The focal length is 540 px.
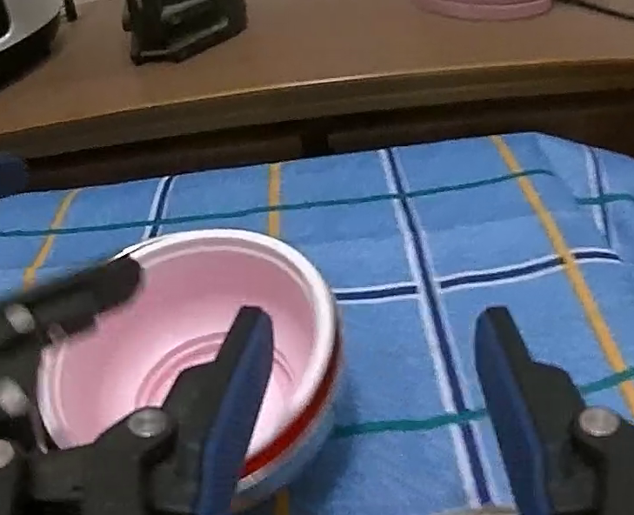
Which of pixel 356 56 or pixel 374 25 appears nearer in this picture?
pixel 356 56

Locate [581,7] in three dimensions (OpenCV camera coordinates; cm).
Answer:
(26.4, -24.6, 44.2)

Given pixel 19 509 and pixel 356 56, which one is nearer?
pixel 19 509

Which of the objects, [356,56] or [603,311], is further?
[356,56]

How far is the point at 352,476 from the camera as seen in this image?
0.21 m

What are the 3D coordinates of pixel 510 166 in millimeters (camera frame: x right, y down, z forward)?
(128, -59, 334)

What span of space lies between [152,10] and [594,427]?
43.3 cm

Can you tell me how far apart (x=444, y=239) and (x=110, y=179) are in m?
0.27

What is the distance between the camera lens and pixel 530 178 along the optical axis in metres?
0.32

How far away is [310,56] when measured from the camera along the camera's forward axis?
397 millimetres

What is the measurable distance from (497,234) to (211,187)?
0.19m

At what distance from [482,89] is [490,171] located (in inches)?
2.96

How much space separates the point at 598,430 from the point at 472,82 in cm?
33.5

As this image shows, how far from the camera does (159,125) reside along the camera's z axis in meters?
0.38

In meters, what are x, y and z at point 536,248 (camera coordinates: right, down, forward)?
(0.122, -0.003, 0.280)

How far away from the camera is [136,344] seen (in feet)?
0.75

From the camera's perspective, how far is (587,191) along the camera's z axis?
0.34 metres

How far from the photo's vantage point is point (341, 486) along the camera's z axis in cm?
20.3

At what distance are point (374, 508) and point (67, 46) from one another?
21.56 inches

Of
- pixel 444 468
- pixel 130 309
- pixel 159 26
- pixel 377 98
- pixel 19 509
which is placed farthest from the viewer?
pixel 159 26

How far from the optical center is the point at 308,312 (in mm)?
200

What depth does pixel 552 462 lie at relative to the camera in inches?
2.86

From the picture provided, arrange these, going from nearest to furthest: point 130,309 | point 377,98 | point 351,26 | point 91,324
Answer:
point 91,324, point 130,309, point 377,98, point 351,26
